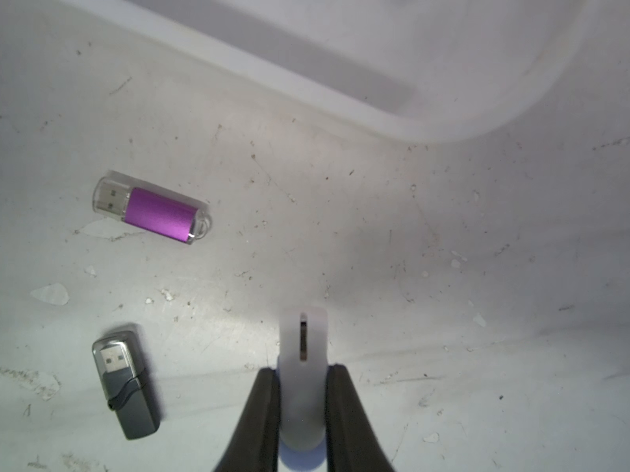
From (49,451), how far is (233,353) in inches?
4.43

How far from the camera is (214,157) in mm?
130

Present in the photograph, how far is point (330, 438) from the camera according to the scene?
64 millimetres

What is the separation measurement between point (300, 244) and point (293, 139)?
0.166 ft

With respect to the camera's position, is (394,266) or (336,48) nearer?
(336,48)

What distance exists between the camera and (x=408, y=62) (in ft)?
0.447

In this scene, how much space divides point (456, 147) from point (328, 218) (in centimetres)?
7.8

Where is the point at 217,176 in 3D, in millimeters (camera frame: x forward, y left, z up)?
(132, 50, 28)

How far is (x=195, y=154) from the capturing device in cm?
12.9

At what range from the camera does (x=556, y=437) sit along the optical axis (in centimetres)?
18.0

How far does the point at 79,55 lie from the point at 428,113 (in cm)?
17.2

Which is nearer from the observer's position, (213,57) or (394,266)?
(213,57)

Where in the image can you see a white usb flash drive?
(303,338)

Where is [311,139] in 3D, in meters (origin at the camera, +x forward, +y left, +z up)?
(0.135, 0.002, 0.046)

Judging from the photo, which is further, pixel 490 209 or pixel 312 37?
pixel 490 209

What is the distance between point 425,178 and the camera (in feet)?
0.481

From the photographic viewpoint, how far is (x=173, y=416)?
0.144 m

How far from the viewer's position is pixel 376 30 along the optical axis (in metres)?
0.132
